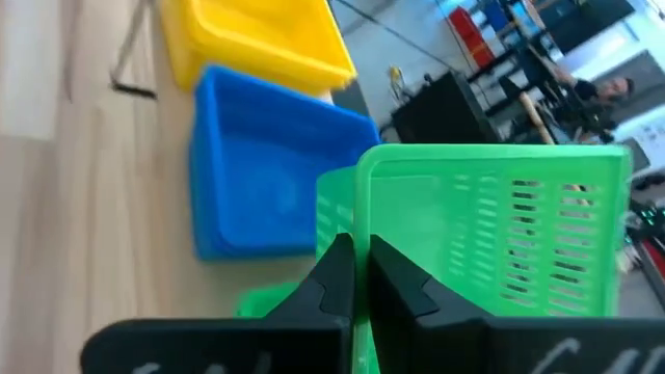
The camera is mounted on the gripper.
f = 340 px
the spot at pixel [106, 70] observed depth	0.395 m
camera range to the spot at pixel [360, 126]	0.289 m
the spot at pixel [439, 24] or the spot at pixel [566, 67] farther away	The spot at pixel [439, 24]
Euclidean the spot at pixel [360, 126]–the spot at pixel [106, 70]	0.320 m
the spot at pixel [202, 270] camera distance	0.219 m
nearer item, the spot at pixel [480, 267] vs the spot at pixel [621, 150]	The spot at pixel [621, 150]
